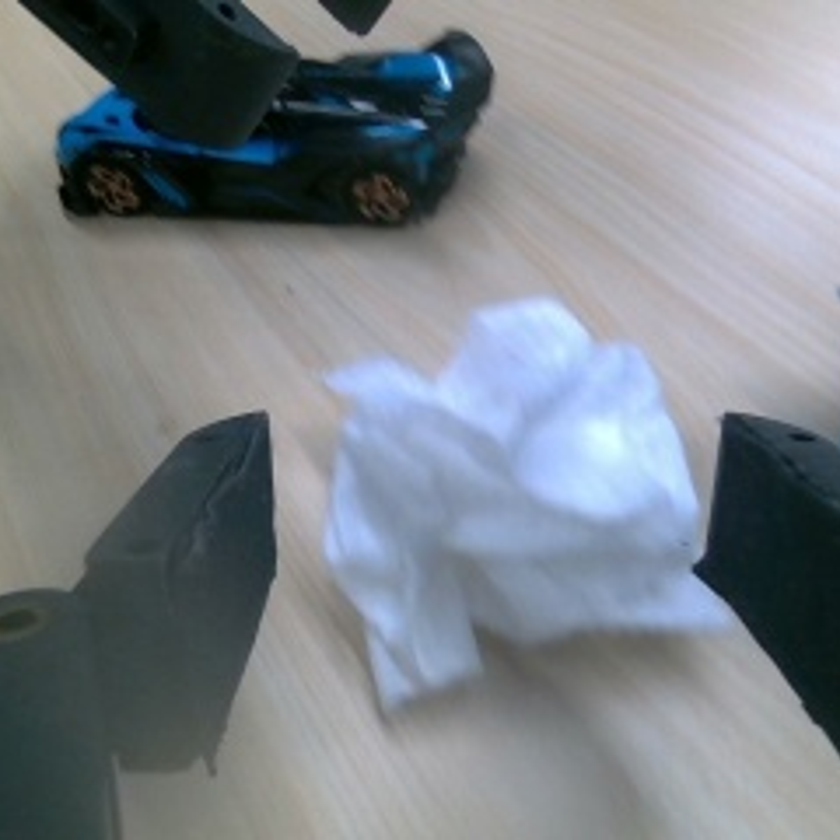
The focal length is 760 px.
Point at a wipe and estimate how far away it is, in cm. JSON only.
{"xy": [554, 428], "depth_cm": 11.1}
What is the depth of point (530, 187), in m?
0.254
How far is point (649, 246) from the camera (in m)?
0.231
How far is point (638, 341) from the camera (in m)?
0.207
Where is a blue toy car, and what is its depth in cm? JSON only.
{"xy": [351, 152], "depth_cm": 22.6}
